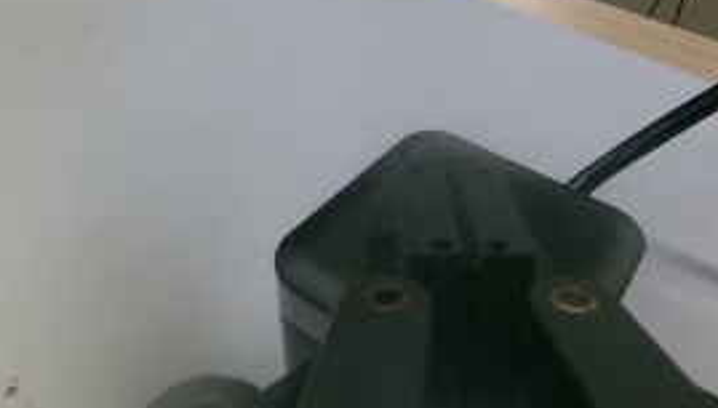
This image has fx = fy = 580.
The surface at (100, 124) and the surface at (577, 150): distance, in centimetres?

19.1 cm.

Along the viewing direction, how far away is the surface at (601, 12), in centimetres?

36.9 cm.

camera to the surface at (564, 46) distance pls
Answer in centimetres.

29.1 cm.

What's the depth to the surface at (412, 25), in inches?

11.9 in.

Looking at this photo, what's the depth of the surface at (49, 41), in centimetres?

28.3 cm.

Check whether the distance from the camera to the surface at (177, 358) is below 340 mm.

Yes.

